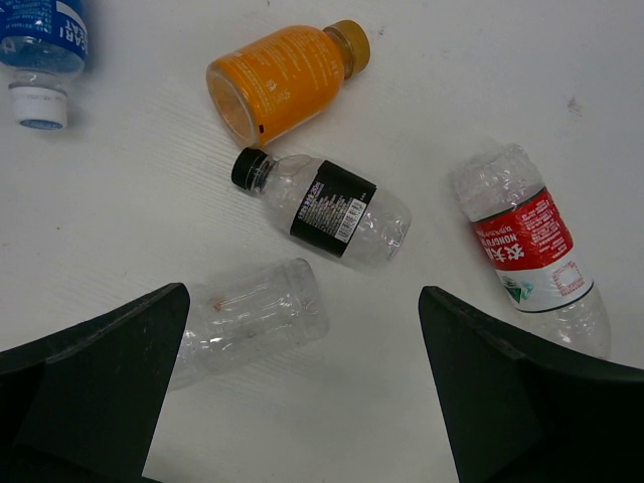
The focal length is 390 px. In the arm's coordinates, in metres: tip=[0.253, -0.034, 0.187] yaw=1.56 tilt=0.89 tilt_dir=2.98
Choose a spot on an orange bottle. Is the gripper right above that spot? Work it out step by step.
Orange bottle: at (287, 82)
Spot straight below the gripper: (272, 267)
Offset right in the image ≈ 0.004 m
Offset up in the image ≈ 0.122 m
Image right, in the arm's axes = (cos(yaw), sin(yaw)) = (cos(1.56), sin(1.56)) = (0.011, 1.000)
Image up, in the arm's axes = (-sin(yaw), cos(yaw)) = (-1.000, 0.011)
Move = offset right × image right + offset up × image up = 0.004 × (0.011, 1.000) + 0.122 × (-1.000, 0.011) = (-0.122, 0.005) m
Target = tip + move = (0.253, -0.034) + (-0.122, 0.005) = (0.131, -0.029) m
Distance to move = √((-0.122)² + 0.005²) = 0.122 m
Lined up (within 0.02 m)? 0.122 ≥ 0.02, so no
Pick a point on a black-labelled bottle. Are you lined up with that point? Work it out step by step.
Black-labelled bottle: at (327, 206)
Spot straight below the gripper: (272, 267)
Offset right in the image ≈ 0.034 m
Offset up in the image ≈ 0.044 m
Image right, in the arm's axes = (cos(yaw), sin(yaw)) = (cos(1.56), sin(1.56)) = (0.011, 1.000)
Image up, in the arm's axes = (-sin(yaw), cos(yaw)) = (-1.000, 0.011)
Move = offset right × image right + offset up × image up = 0.034 × (0.011, 1.000) + 0.044 × (-1.000, 0.011) = (-0.044, 0.034) m
Target = tip + move = (0.253, -0.034) + (-0.044, 0.034) = (0.209, 0.000) m
Distance to move = √((-0.044)² + 0.034²) = 0.056 m
Lined up (within 0.02 m)? 0.056 ≥ 0.02, so no
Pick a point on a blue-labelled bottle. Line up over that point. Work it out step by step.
Blue-labelled bottle: at (40, 34)
Spot straight below the gripper: (272, 267)
Offset right in the image ≈ -0.148 m
Offset up in the image ≈ 0.146 m
Image right, in the arm's axes = (cos(yaw), sin(yaw)) = (cos(1.56), sin(1.56)) = (0.011, 1.000)
Image up, in the arm's axes = (-sin(yaw), cos(yaw)) = (-1.000, 0.011)
Move = offset right × image right + offset up × image up = -0.148 × (0.011, 1.000) + 0.146 × (-1.000, 0.011) = (-0.148, -0.146) m
Target = tip + move = (0.253, -0.034) + (-0.148, -0.146) = (0.105, -0.180) m
Distance to move = √((-0.148)² + (-0.146)²) = 0.208 m
Lined up before the move (within 0.02 m)? 0.208 ≥ 0.02, so no
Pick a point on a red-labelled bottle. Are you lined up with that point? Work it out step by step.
Red-labelled bottle: at (533, 247)
Spot straight below the gripper: (272, 267)
Offset right in the image ≈ 0.190 m
Offset up in the image ≈ 0.018 m
Image right, in the arm's axes = (cos(yaw), sin(yaw)) = (cos(1.56), sin(1.56)) = (0.011, 1.000)
Image up, in the arm's axes = (-sin(yaw), cos(yaw)) = (-1.000, 0.011)
Move = offset right × image right + offset up × image up = 0.190 × (0.011, 1.000) + 0.018 × (-1.000, 0.011) = (-0.016, 0.190) m
Target = tip + move = (0.253, -0.034) + (-0.016, 0.190) = (0.237, 0.156) m
Distance to move = √((-0.016)² + 0.190²) = 0.191 m
Lined up (within 0.02 m)? 0.191 ≥ 0.02, so no
